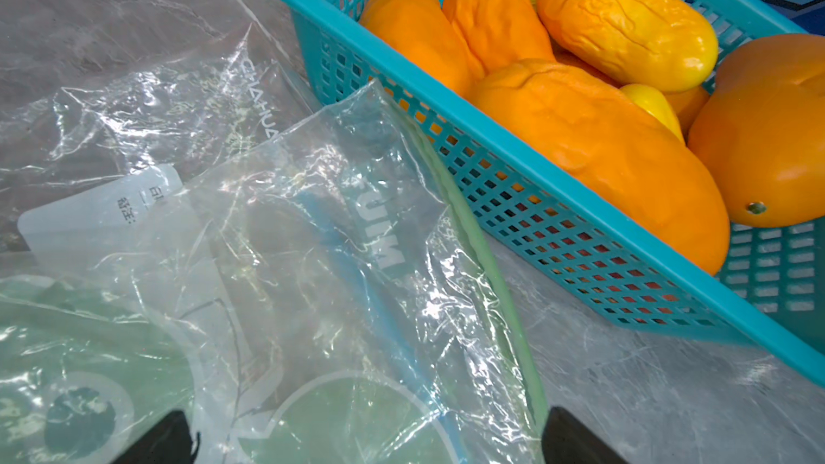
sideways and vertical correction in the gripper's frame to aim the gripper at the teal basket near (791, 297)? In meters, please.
right: 0.231 m; down: 0.037 m
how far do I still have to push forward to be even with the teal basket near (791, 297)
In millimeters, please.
98 mm
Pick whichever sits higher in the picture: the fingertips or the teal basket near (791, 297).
the teal basket near (791, 297)
